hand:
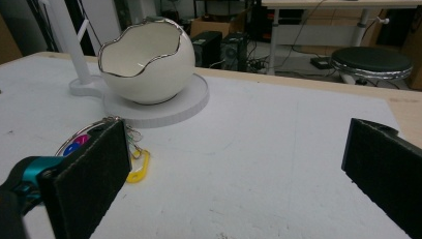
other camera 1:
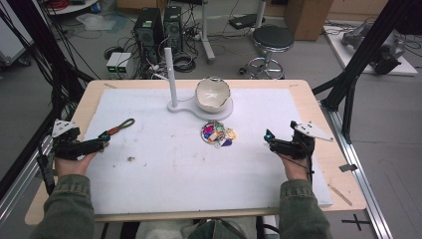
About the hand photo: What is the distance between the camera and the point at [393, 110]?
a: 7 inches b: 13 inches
b: 13 inches
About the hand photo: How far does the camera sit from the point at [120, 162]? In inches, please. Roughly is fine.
3 inches
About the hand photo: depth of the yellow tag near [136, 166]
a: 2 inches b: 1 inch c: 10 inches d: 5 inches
c: 10 inches
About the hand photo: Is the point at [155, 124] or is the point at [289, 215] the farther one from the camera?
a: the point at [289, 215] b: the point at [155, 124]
b: the point at [155, 124]
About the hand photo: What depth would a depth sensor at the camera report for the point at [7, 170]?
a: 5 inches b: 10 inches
b: 10 inches
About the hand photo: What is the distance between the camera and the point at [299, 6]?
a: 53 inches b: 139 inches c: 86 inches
a: 53 inches
